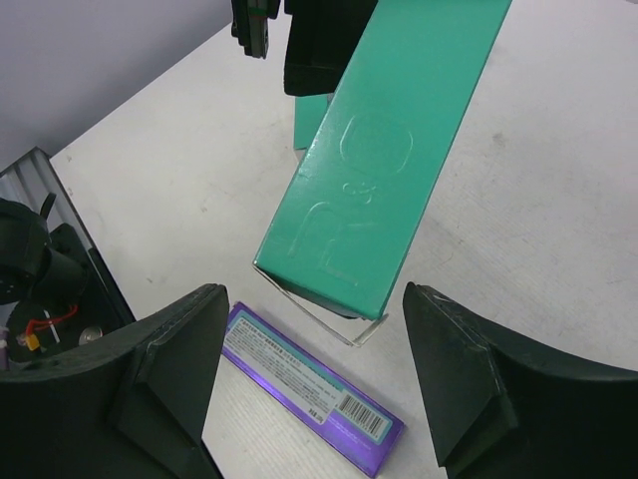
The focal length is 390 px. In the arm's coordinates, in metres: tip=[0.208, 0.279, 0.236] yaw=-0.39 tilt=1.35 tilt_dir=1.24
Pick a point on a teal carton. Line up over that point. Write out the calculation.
Teal carton: pixel (340, 235)
Where the gripper would land: (309, 287)
Offset right in the picture ≈ 0.018 m
Offset up in the picture ≈ 0.002 m
Picture right, in the arm's axes = (cos(yaw), sin(yaw)) = (cos(-0.39), sin(-0.39)) = (0.925, -0.380)
Picture up, in the arm's axes = (-sin(yaw), cos(yaw)) = (0.380, 0.925)
Move = offset right * picture right + offset up * picture up = 0.018 * (0.925, -0.380) + 0.002 * (0.380, 0.925) = (0.017, -0.005) m
Goal = tip + move = (0.208, 0.279) + (0.017, -0.005) = (0.225, 0.274) m
Length of the move = sqrt(0.017^2 + (-0.005)^2) = 0.018 m
Lined up before moving (within 0.02 m)? 0.018 < 0.02, so yes
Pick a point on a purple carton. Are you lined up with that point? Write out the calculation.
Purple carton: pixel (333, 408)
Where the gripper would land: (309, 287)
Offset right in the picture ≈ -0.030 m (as if seen from straight overhead; perspective puts the point's pixel right of the landing spot)
Offset up in the picture ≈ -0.030 m
Picture right, in the arm's axes = (cos(yaw), sin(yaw)) = (cos(-0.39), sin(-0.39)) = (0.925, -0.380)
Picture up, in the arm's axes = (-sin(yaw), cos(yaw)) = (0.380, 0.925)
Move = offset right * picture right + offset up * picture up = -0.030 * (0.925, -0.380) + (-0.030) * (0.380, 0.925) = (-0.039, -0.016) m
Goal = tip + move = (0.208, 0.279) + (-0.039, -0.016) = (0.169, 0.263) m
Length of the move = sqrt((-0.039)^2 + (-0.016)^2) = 0.042 m
Lined up (within 0.02 m)? 0.042 >= 0.02, so no
